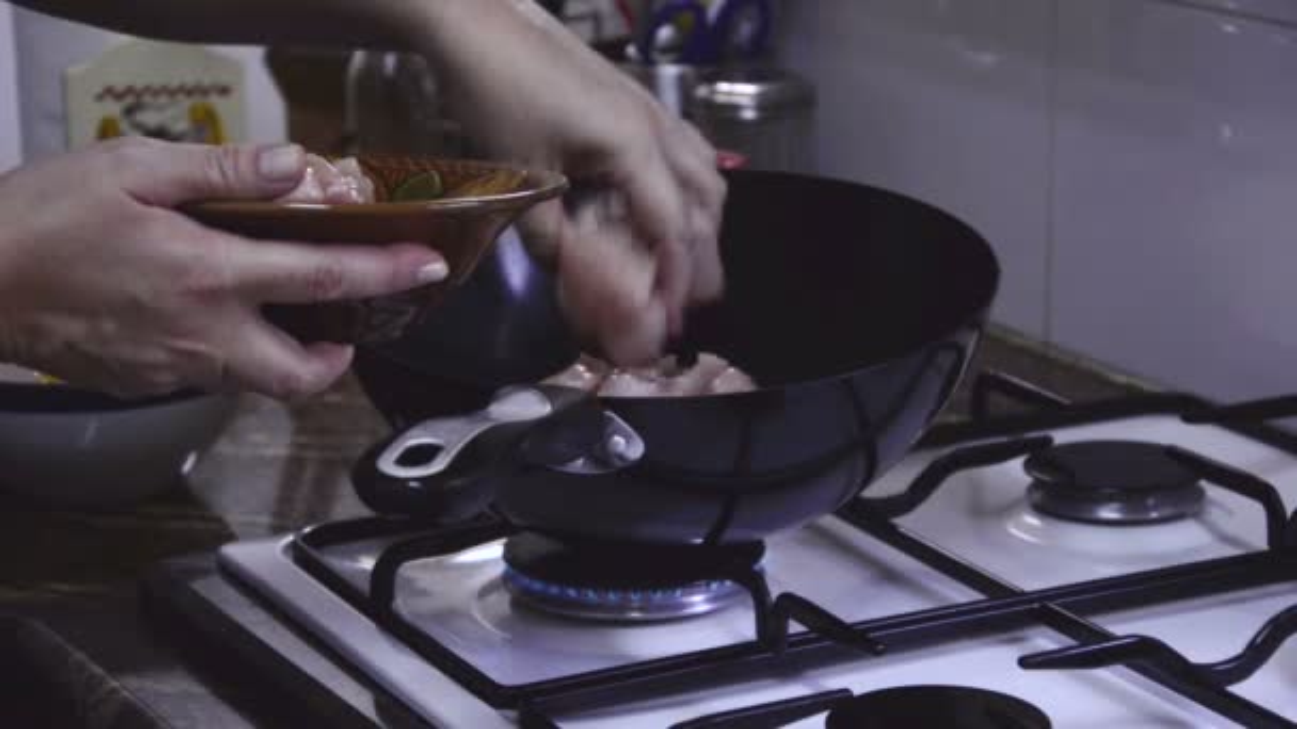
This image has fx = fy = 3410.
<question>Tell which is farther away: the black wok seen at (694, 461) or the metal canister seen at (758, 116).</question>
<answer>The metal canister.</answer>
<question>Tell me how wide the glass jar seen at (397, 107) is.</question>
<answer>Approximately 0.09 metres.</answer>
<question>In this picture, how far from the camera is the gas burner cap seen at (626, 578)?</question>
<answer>Approximately 1.54 metres.</answer>
